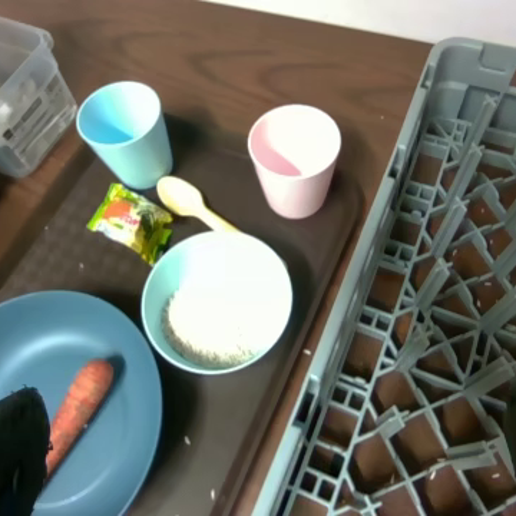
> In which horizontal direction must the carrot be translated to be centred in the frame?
right
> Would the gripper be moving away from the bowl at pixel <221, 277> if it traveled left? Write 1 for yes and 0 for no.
0
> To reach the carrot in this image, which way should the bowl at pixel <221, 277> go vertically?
down
